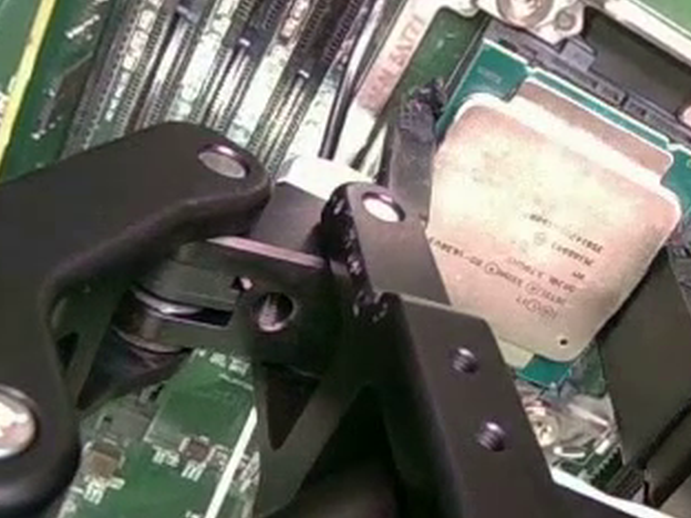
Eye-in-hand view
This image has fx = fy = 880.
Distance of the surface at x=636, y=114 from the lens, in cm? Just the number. 13.8
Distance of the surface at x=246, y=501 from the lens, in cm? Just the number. 19.5
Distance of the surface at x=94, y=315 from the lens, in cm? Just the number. 9.3
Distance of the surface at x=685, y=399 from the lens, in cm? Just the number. 12.2
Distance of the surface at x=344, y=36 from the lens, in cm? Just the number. 14.1
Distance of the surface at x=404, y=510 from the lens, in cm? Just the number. 7.5
